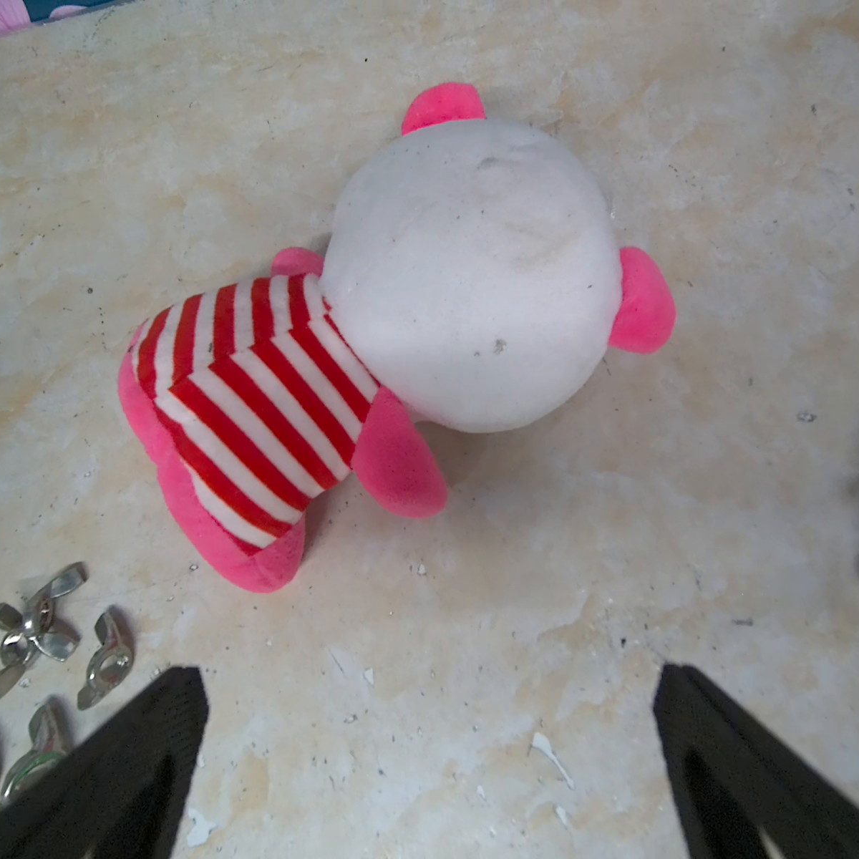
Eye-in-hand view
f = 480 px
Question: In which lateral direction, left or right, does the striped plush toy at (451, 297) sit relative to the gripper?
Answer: Right

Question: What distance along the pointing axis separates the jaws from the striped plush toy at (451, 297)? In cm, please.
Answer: 8.6 centimetres

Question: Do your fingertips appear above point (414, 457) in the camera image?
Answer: No

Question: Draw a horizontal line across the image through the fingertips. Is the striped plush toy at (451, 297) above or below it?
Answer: Above

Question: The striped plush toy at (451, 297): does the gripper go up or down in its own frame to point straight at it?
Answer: Up

